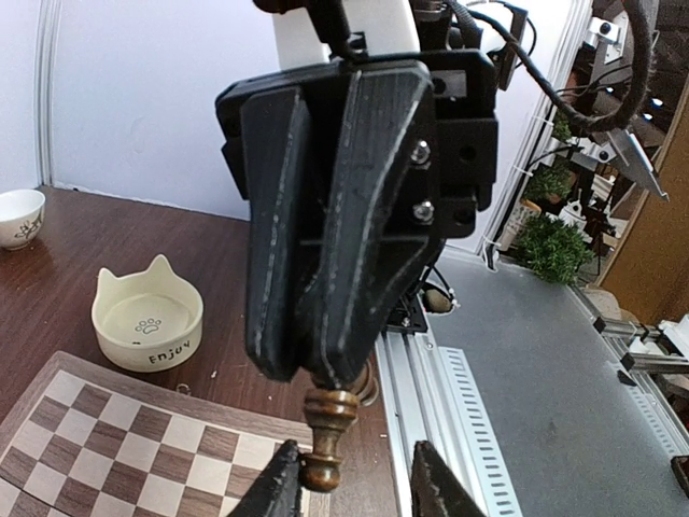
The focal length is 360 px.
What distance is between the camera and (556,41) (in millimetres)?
547

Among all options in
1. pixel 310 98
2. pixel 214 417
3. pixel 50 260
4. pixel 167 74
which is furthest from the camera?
pixel 167 74

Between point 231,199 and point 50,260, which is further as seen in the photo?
point 231,199

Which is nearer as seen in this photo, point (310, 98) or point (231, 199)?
point (310, 98)

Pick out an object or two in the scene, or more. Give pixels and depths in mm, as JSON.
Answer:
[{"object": "cream cat-eared bowl", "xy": [145, 318], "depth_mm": 366}]

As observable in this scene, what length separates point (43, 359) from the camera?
0.277 metres

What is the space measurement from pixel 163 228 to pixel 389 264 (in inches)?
21.98

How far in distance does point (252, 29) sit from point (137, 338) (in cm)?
53.3

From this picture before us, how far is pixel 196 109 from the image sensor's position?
0.593 meters

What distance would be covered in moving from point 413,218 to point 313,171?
0.114ft

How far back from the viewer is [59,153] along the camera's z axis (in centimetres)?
59.5

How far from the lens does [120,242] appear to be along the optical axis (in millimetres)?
484

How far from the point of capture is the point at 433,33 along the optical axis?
0.155 m

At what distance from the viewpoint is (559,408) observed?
418 mm

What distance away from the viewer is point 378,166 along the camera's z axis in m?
0.078

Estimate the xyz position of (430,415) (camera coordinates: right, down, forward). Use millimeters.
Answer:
(84, 160, 371)

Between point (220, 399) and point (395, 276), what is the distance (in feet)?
0.956

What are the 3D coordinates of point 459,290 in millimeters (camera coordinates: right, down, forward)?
(187, 38, 626)
